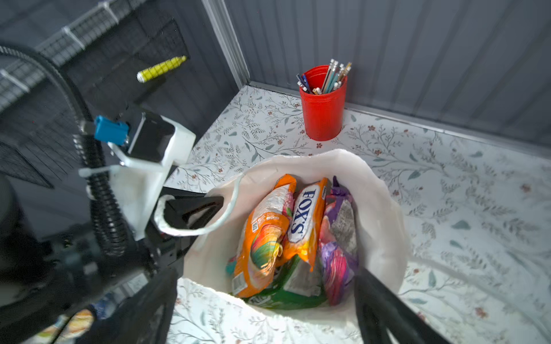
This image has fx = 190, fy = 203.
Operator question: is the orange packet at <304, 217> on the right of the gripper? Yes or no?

Yes.

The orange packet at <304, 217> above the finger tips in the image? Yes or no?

Yes.

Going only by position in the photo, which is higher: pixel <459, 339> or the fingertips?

The fingertips.

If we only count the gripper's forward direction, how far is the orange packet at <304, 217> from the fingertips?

Approx. 0.134 metres.

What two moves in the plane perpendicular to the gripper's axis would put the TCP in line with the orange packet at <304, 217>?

Right by 0.054 metres and down by 0.079 metres.

